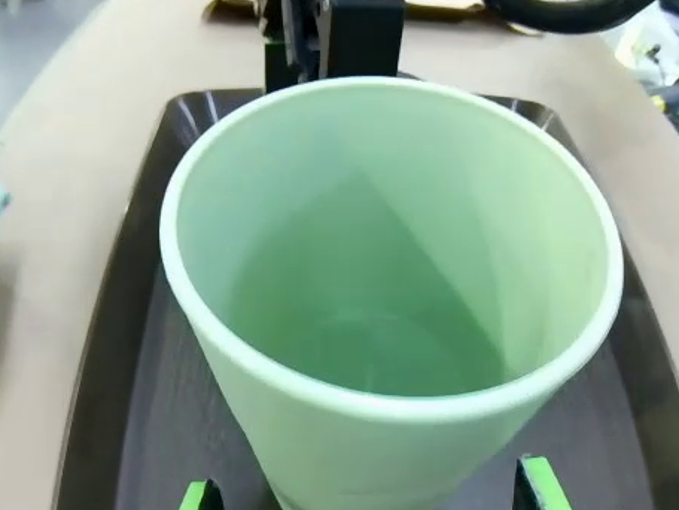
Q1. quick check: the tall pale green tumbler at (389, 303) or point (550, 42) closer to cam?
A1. The tall pale green tumbler at (389, 303)

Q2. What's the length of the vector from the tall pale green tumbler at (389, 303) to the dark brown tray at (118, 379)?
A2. 143mm

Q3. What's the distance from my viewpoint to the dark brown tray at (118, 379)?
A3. 237mm

